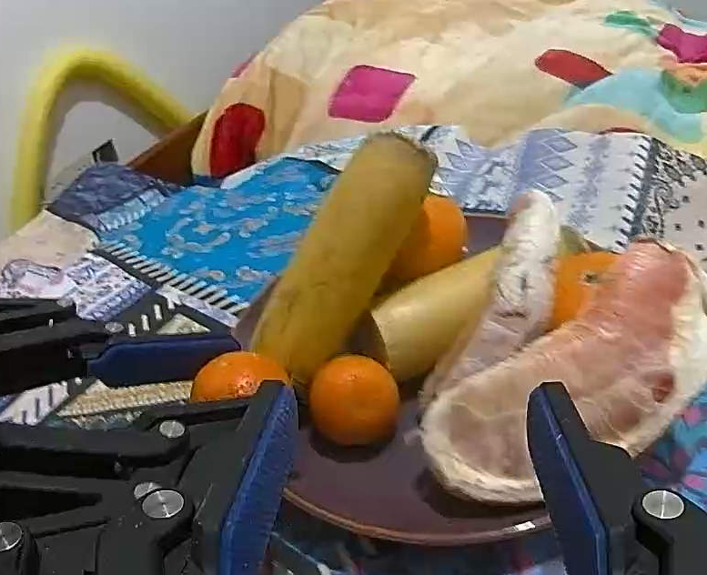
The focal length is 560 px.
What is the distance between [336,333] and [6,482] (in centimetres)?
13.3

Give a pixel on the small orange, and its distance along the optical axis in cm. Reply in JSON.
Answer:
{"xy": [354, 398], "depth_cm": 19.8}

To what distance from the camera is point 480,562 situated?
0.557 feet

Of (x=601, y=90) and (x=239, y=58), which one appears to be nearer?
(x=601, y=90)

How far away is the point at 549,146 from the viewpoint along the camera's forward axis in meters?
0.435

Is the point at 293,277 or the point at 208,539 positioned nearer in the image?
the point at 208,539

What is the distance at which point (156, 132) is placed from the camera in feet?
4.682

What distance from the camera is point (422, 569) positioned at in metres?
0.172

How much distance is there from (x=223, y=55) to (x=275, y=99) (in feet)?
3.272

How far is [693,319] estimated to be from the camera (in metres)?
0.160

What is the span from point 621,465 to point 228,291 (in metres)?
0.257

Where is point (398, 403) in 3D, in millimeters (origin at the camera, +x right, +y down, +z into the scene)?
(16, 43, 208)

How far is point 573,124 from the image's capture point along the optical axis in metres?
0.437

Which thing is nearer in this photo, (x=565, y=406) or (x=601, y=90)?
(x=565, y=406)

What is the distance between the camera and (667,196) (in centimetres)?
36.2

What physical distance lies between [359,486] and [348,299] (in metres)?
0.068

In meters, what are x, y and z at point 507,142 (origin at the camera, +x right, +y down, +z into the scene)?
(0.144, -0.137, 0.504)

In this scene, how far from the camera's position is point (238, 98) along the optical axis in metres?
0.730
